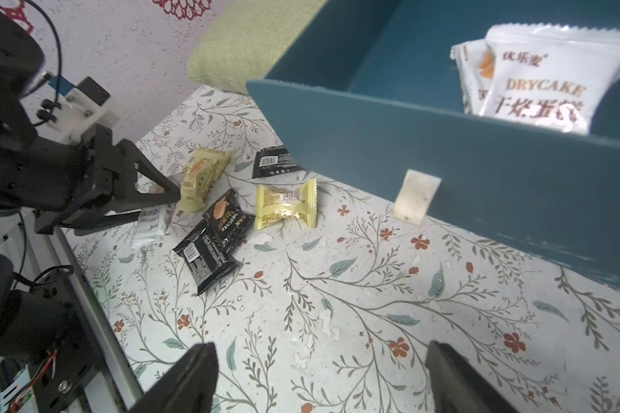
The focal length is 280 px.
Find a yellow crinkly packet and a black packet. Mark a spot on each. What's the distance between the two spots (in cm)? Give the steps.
Yellow crinkly packet: at (280, 204), depth ~ 33.3 cm
Black packet: at (229, 222), depth ~ 35.5 cm
Gap across the image ~ 7.0 cm
Depth gap = 35.5 - 33.3 = 2.2 cm
Straight-line distance = sqrt(gap across the image**2 + depth gap**2) = sqrt(7.0**2 + 2.2**2) = 7.3 cm
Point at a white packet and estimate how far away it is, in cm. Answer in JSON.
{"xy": [558, 65], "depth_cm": 11.5}
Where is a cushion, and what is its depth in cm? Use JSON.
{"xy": [263, 20], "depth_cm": 38.9}
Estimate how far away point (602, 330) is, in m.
0.211
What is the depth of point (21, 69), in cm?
16.5
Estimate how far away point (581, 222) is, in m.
0.093
